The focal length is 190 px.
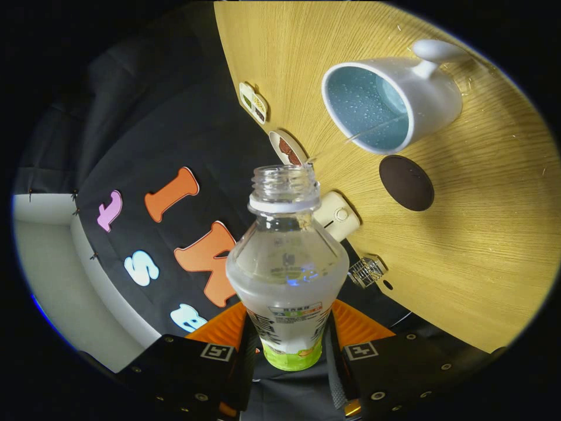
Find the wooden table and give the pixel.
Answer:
(495, 234)

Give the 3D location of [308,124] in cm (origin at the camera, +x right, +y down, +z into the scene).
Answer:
(5.3, -19.4, 33.8)

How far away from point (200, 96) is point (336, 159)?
83.6 centimetres

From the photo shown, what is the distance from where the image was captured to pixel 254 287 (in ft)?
0.252

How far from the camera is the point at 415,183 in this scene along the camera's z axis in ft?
0.669

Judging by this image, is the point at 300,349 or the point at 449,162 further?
the point at 449,162

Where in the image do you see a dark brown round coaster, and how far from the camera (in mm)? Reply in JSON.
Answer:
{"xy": [406, 183], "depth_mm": 220}

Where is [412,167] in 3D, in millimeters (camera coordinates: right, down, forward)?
(163, -64, 191)

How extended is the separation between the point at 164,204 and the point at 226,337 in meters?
0.816

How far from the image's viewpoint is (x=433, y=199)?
18.7 centimetres

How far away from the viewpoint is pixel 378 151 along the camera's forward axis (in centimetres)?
12.9

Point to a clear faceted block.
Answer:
(366,272)

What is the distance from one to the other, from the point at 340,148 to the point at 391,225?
0.626 ft

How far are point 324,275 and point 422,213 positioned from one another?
9.35 inches

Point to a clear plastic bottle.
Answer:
(287, 269)

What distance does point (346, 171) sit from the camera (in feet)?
1.146

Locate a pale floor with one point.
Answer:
[64,280]

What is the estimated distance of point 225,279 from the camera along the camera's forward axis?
72.7 centimetres

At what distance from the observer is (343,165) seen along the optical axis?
345 mm

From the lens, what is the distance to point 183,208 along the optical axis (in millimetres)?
732

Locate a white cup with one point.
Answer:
[394,99]

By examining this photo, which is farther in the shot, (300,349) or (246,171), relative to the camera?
(246,171)

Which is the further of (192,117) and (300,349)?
(192,117)
